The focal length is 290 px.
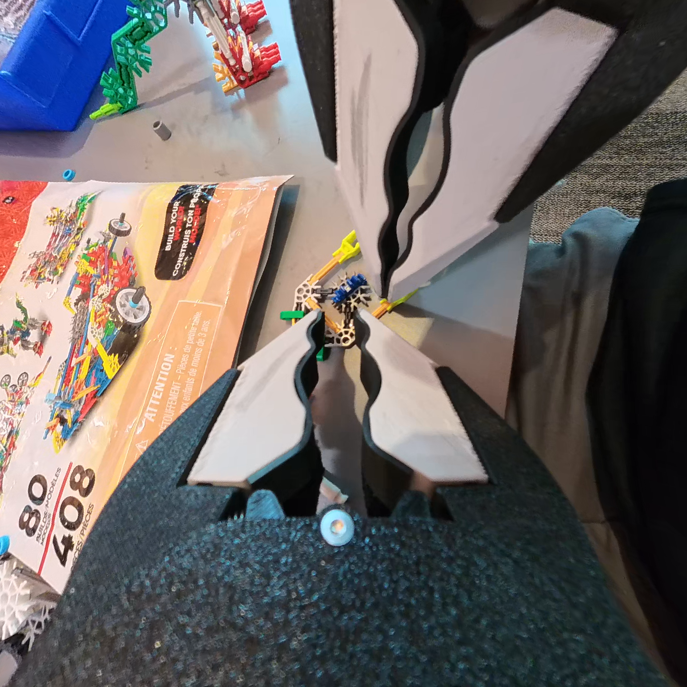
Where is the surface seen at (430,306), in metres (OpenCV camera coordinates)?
(0.044, -0.019, 0.147)

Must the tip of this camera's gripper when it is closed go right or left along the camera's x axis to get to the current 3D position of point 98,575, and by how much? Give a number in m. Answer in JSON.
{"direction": "left", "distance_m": 0.042}

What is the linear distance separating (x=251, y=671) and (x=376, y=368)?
0.236 feet

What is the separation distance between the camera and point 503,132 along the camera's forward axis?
2.80 inches

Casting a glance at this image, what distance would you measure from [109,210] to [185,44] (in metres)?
0.169

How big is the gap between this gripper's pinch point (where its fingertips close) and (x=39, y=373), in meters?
0.218

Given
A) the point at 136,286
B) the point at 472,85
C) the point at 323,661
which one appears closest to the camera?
the point at 323,661

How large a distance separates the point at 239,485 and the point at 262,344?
11.1 cm

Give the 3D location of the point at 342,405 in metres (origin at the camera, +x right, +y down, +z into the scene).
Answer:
(-0.001, 0.031, 0.147)

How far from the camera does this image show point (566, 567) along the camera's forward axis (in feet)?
0.163

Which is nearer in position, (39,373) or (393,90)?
(393,90)

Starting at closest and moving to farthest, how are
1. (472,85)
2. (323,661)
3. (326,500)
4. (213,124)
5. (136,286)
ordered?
(323,661) < (472,85) < (326,500) < (136,286) < (213,124)

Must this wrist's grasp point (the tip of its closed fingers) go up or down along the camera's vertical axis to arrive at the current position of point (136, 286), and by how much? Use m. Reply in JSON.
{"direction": "up", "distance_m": 0.021}

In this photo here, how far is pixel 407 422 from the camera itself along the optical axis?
7.6cm

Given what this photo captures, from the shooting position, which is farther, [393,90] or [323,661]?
[393,90]

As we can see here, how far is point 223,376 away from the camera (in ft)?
0.302

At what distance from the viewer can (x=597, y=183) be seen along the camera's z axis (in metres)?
0.827

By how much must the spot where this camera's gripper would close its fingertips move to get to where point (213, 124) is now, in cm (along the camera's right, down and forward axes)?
(-9.8, -15.0, 6.5)

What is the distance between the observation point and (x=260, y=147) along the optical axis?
0.200 m

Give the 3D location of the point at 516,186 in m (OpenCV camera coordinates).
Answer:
(0.047, -0.042, 0.077)

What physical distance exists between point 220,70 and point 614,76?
25.3 cm

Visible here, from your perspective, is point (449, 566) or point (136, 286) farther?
point (136, 286)

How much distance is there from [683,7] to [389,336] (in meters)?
0.091

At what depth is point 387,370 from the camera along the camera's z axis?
0.094m

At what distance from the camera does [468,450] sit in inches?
2.71

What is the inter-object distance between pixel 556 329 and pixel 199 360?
25.1 cm

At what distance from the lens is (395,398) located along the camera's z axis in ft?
0.274
